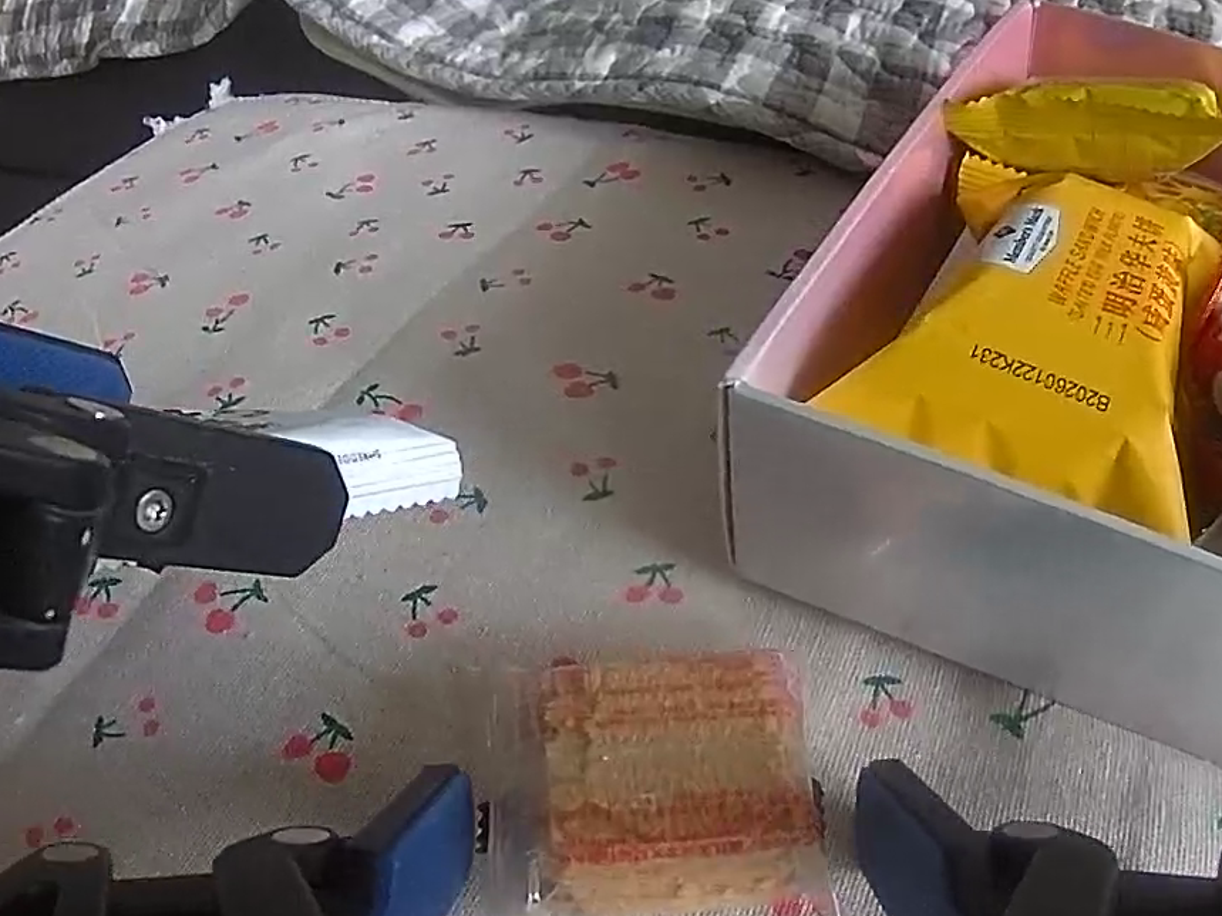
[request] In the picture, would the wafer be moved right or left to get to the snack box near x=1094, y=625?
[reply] right
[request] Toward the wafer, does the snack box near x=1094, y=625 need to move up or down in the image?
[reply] down
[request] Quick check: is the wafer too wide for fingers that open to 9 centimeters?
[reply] No
